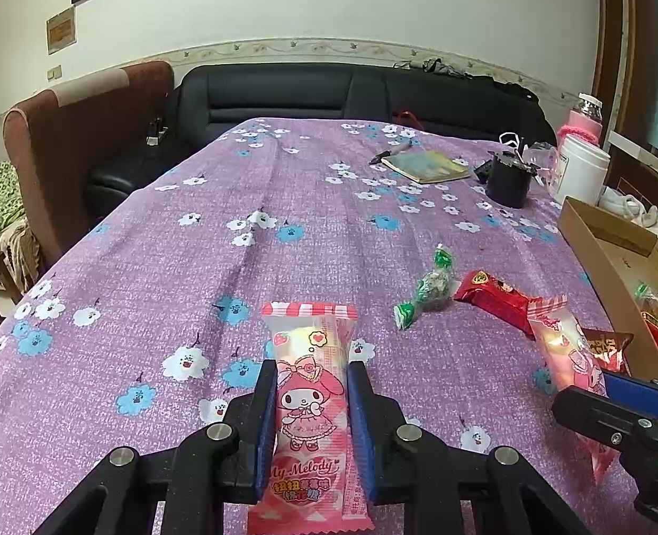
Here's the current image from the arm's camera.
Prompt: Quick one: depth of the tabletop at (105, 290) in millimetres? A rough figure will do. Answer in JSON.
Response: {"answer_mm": 197}

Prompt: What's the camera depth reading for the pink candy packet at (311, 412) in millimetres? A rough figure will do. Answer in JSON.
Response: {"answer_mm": 100}

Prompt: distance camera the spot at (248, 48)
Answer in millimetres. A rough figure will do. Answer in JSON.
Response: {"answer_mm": 1360}

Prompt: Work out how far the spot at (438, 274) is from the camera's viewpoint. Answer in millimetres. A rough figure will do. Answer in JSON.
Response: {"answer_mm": 211}

